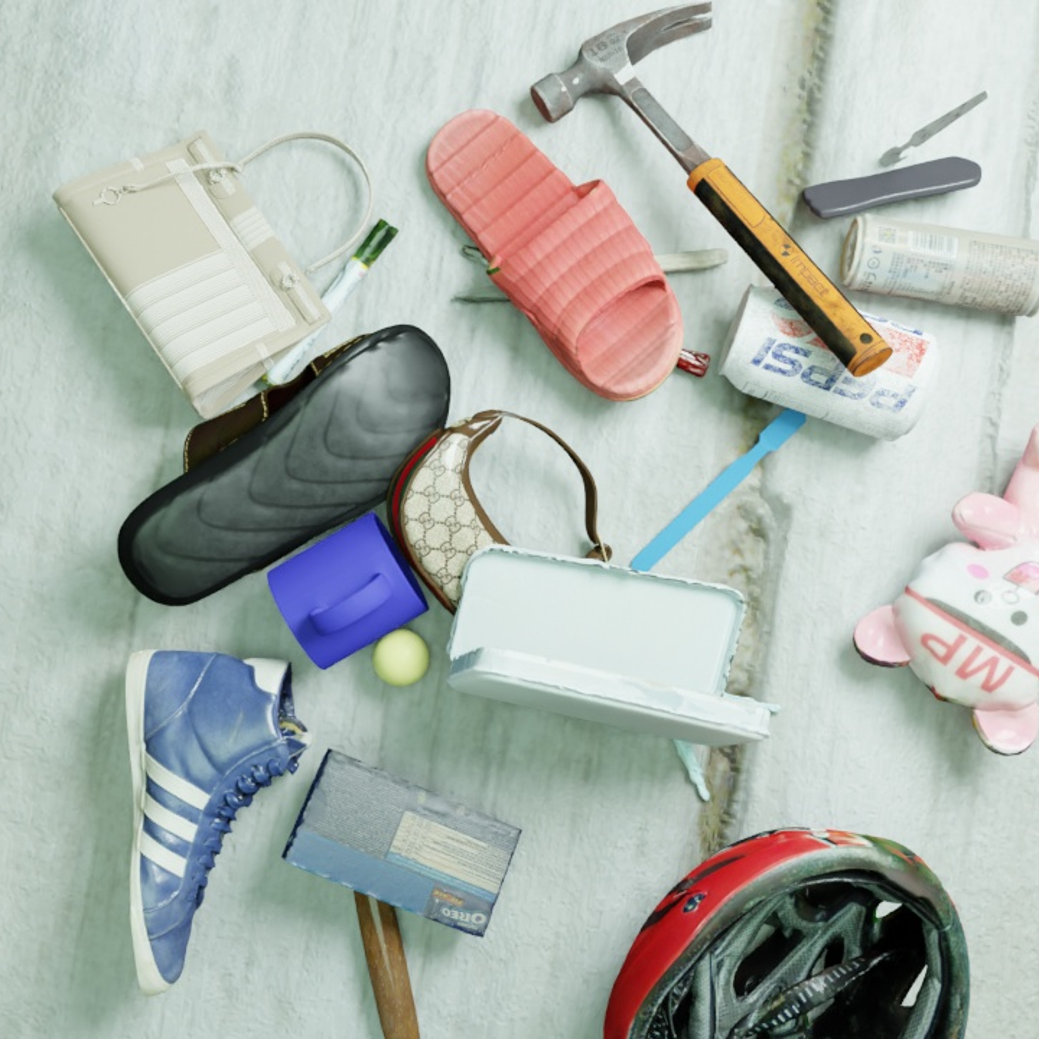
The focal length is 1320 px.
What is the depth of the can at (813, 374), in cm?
91.6
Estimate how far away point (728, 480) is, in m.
0.944
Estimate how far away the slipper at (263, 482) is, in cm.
92.6
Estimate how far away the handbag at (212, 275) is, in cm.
93.9
